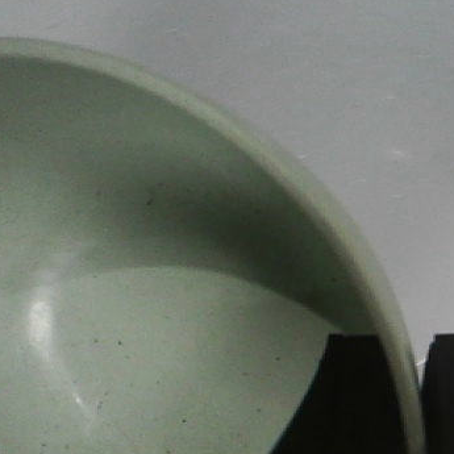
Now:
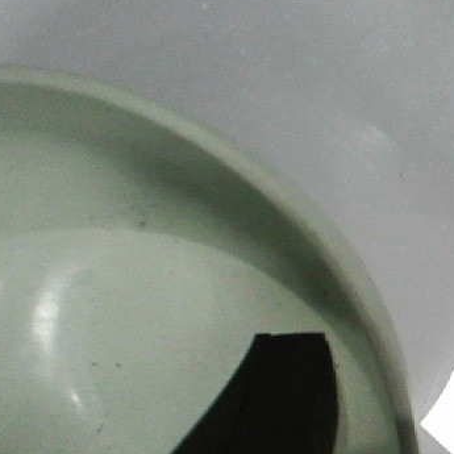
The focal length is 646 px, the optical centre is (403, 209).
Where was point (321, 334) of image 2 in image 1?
on the gripper
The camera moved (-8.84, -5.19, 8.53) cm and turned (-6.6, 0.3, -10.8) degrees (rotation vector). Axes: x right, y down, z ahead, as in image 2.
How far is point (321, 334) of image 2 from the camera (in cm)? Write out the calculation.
Match in image 1: it moves with the camera, so can't triangulate
Depth by eye ≈ 11.2 cm
